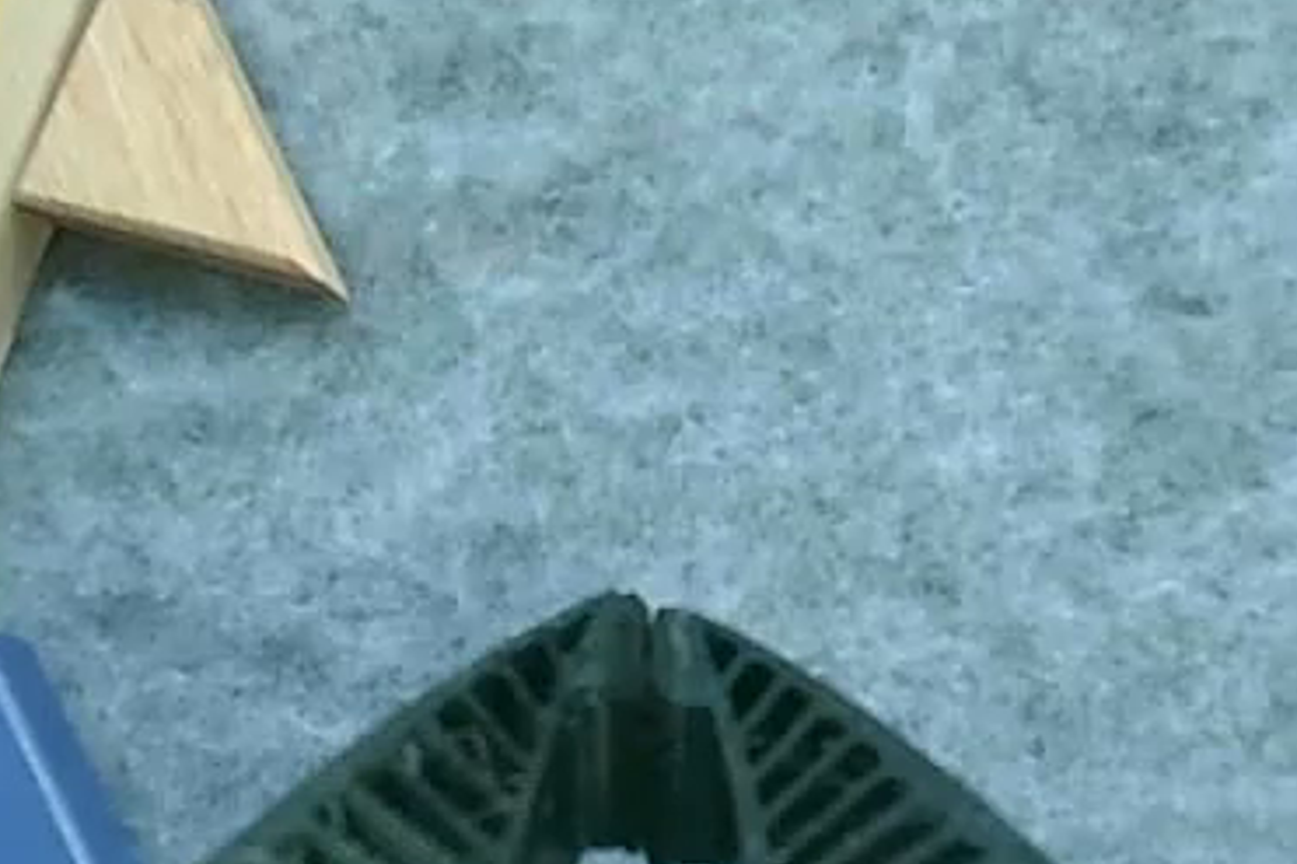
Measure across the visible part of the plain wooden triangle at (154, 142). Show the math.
Physical size: about 2.4 cm
Opposite edges: (24, 205), (252, 96)
Size in pixels = sqrt((252 - 24)^2 + (205 - 96)^2) = 253 px
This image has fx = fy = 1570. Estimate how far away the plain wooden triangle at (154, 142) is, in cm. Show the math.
Distance = focal length * physical size / size in pixels = 1570 * 2.4 / 253 = 14.9 cm
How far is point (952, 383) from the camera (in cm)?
14.8
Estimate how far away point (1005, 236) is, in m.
0.15
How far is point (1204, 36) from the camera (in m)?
0.15
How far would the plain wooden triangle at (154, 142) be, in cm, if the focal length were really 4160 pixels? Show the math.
Distance = focal length * physical size / size in pixels = 4160 * 2.4 / 253 = 39.5 cm
